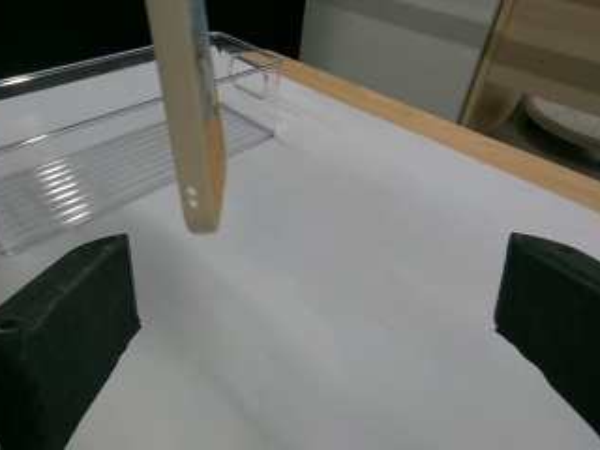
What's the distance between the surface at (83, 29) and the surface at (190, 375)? approximately 100.6cm
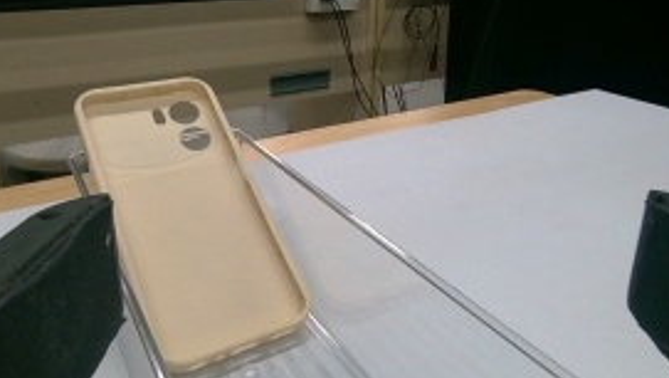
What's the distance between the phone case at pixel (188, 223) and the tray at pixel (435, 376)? approximately 14.5cm
